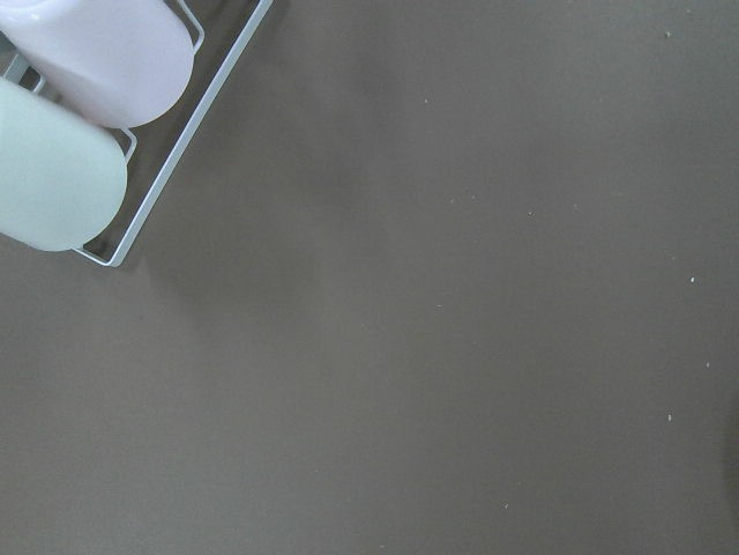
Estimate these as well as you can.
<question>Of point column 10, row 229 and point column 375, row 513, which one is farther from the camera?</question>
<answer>point column 375, row 513</answer>
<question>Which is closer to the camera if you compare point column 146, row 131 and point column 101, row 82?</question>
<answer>point column 101, row 82</answer>
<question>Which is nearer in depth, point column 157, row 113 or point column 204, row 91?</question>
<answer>point column 157, row 113</answer>
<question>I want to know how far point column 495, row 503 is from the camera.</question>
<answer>37.1 centimeters</answer>
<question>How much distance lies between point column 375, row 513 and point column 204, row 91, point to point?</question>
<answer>31.6 centimeters</answer>
